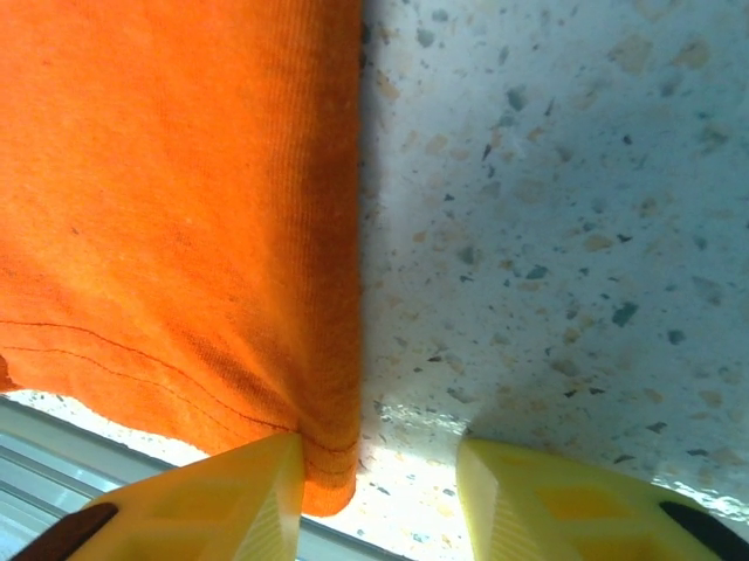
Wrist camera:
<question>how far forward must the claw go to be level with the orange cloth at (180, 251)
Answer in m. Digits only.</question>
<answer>0.017</answer>
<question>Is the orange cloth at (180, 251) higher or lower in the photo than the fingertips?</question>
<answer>Higher.</answer>
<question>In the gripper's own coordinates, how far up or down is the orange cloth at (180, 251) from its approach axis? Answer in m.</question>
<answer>0.038 up</answer>
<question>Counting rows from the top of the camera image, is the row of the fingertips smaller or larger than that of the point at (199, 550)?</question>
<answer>Smaller.</answer>
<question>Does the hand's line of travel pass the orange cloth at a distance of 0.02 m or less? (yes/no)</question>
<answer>No.</answer>
